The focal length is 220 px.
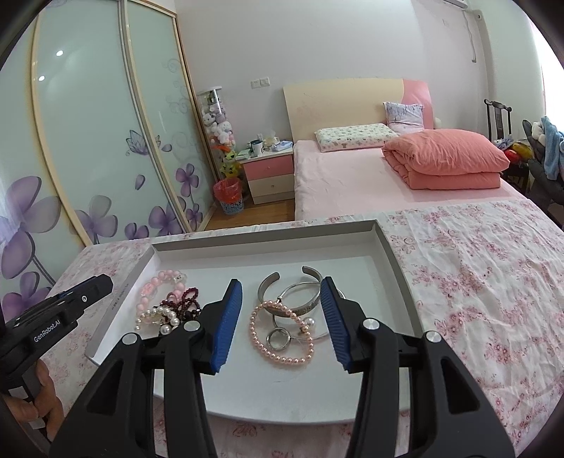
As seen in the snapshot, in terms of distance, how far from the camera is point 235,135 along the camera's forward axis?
6.626 feet

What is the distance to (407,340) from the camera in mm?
64

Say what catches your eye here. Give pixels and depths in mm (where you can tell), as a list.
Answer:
- floral cloth (476,282)
- pearl bracelet (279,356)
- dark red beads (187,299): 226 mm
- cuff bangle (267,283)
- tray (391,262): 197 mm

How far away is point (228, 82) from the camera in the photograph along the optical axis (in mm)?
1705

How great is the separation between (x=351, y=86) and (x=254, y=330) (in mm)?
2107

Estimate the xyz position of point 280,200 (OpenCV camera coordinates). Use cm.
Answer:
(-0.6, -26.4, 200.6)

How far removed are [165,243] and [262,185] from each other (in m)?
1.69

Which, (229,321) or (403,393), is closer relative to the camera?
(229,321)

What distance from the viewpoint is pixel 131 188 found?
1.07 meters

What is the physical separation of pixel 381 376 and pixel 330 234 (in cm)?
21.8

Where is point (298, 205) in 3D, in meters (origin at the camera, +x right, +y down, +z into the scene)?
(0.082, -0.109, 1.029)

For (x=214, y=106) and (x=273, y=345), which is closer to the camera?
(x=273, y=345)

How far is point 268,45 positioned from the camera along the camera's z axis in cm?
148.2

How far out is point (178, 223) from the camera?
1.54 meters

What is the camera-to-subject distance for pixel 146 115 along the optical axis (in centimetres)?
112.4

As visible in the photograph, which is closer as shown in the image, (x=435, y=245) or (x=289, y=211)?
(x=435, y=245)

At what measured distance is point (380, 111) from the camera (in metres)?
1.69

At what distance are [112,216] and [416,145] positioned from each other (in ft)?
5.29
